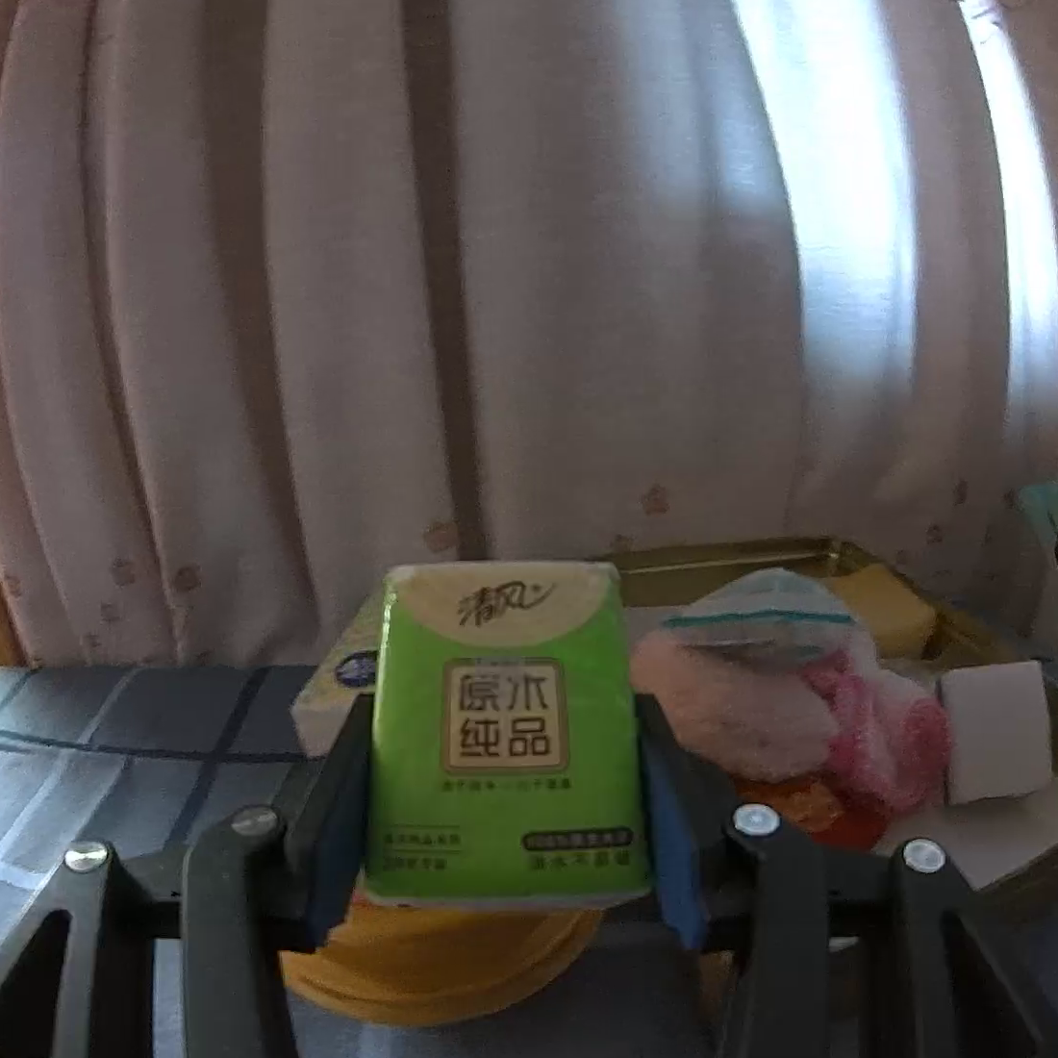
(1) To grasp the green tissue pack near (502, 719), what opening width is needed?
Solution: Approximately 4.5 centimetres.
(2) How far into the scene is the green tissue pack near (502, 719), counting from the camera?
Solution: Roughly 9.8 centimetres from the viewpoint.
